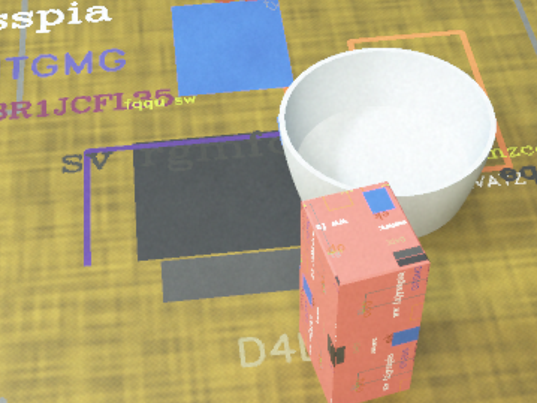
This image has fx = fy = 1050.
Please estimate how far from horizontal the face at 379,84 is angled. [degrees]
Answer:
78
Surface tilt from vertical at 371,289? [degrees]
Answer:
0
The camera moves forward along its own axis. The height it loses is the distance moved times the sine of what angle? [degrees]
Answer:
47
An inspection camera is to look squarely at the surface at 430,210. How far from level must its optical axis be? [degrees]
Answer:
11
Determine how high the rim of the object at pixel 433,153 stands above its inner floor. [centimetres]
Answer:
3.0
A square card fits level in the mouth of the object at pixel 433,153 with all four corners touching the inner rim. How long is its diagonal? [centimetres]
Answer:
9.3
